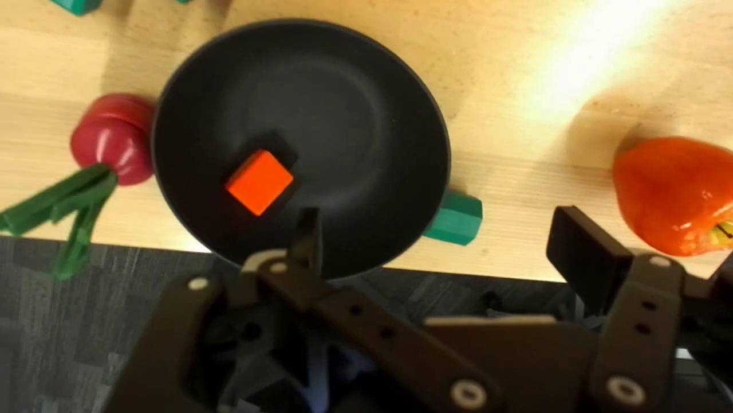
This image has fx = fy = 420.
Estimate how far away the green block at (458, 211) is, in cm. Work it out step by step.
Real size ~ 3.9 cm
Endpoints: (446, 242), (466, 194)
Size in the image = sqrt((466 - 446)**2 + (242 - 194)**2) = 52 px
Distance from the camera = focal length * real size / size in the image = 420 * 3.9 / 52 = 31.5 cm
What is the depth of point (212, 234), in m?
0.272
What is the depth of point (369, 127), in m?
0.297
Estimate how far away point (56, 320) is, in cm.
172.3
